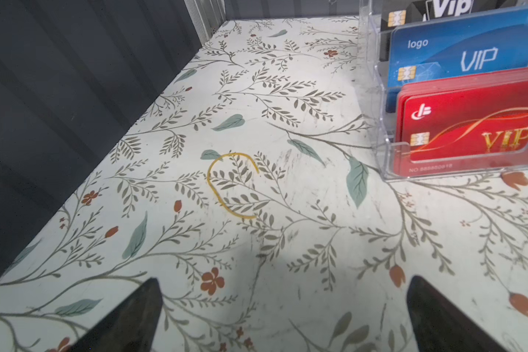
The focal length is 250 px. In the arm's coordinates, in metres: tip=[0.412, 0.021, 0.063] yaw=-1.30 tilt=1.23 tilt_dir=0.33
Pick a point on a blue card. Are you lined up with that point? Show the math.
Blue card: at (489, 41)
Spot straight below the gripper: (295, 324)
Offset right in the image: about 0.134 m
Offset up in the image: about 0.121 m
Image right, in the arm's axes = (cos(yaw), sin(yaw)) = (cos(-1.30), sin(-1.30)) = (0.267, -0.964)
Image up, in the arm's axes = (-sin(yaw), cos(yaw)) = (0.964, 0.267)
Move = offset right * image right + offset up * image up = 0.134 * (0.267, -0.964) + 0.121 * (0.964, 0.267) = (0.152, -0.097) m
New position = tip + move = (0.412, 0.021) + (0.152, -0.097) = (0.564, -0.076) m
Distance to move = sqrt(0.152^2 + (-0.097)^2) = 0.180 m
Lined up (within 0.02 m)? 0.180 >= 0.02, so no
